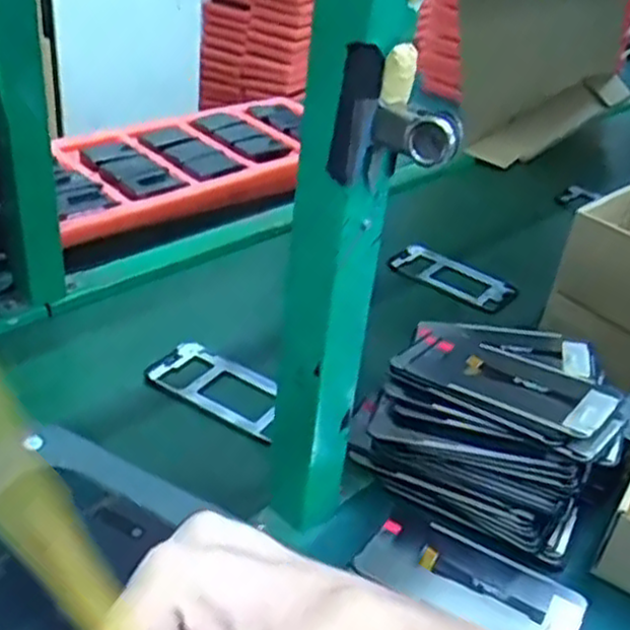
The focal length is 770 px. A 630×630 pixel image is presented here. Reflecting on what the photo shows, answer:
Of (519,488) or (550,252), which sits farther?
(550,252)

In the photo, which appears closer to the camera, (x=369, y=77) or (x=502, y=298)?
(x=369, y=77)

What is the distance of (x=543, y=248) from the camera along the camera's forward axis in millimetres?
1301

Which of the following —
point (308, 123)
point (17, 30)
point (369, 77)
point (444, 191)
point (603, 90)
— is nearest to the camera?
point (369, 77)

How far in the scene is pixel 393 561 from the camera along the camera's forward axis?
546mm

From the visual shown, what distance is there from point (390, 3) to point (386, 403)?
1.073 ft

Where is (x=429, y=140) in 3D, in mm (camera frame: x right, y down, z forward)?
(60, -91, 400)

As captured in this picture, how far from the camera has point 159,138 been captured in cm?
107.0

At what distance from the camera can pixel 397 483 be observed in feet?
2.055

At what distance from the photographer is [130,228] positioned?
0.919m

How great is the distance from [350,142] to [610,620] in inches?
15.44

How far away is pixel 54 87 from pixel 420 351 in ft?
5.557

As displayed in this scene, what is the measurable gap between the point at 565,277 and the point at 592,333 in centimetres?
9.3

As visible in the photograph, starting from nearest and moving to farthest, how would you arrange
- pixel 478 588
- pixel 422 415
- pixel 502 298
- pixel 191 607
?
1. pixel 191 607
2. pixel 478 588
3. pixel 422 415
4. pixel 502 298

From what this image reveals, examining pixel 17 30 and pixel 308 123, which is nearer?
pixel 308 123

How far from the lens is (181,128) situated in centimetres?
112.0

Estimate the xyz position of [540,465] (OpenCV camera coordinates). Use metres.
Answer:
(0.166, 0.111, 0.560)

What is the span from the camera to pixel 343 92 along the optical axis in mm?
404

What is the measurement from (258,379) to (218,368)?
44mm

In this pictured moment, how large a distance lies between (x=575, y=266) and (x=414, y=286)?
0.875ft

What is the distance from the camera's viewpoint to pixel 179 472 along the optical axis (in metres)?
0.711

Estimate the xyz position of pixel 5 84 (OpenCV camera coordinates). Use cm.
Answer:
(-27.9, -20.7, 69.9)

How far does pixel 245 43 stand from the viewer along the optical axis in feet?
8.390
